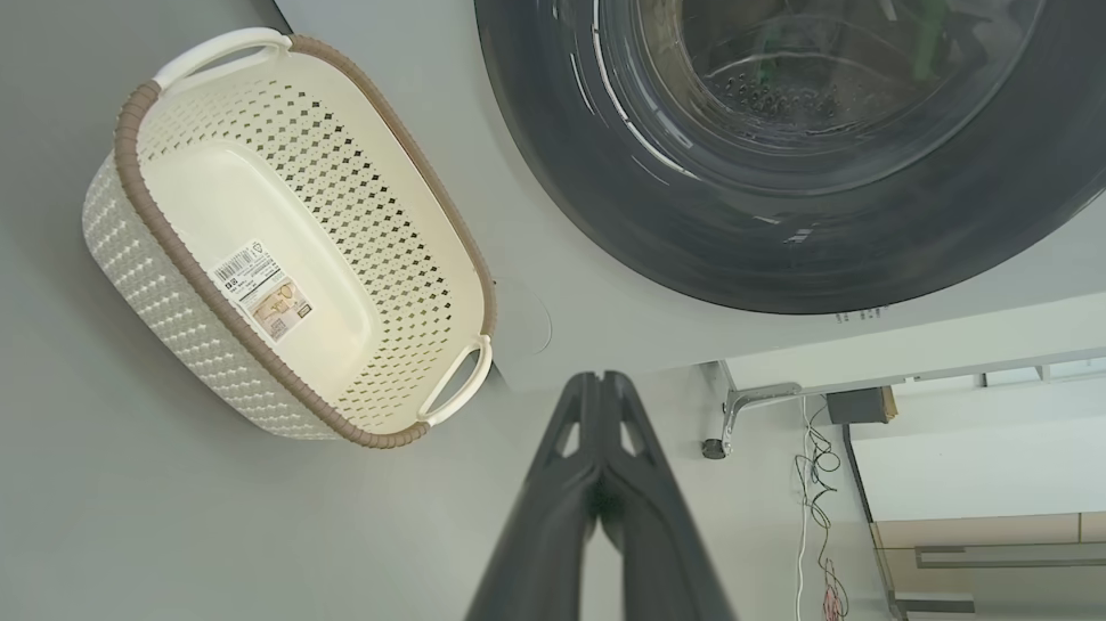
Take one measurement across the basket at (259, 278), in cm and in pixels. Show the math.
Actual size ≈ 24.3 cm
Edges: (170, 348), (420, 154)
Size in the image = √((420 − 170)² + (348 − 154)²) = 316 px
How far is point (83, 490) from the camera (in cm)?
36.0
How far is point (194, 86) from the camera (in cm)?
34.9
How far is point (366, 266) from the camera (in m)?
0.557
